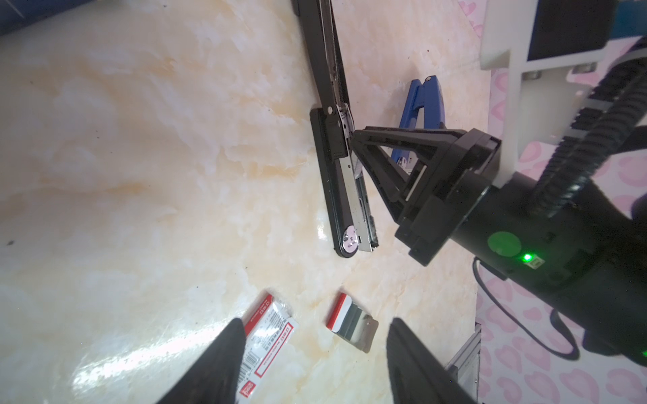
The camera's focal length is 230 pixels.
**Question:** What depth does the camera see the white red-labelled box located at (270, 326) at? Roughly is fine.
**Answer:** 19 centimetres

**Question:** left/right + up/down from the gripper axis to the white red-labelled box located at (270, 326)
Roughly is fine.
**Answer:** 4 centimetres to the left; 8 centimetres down

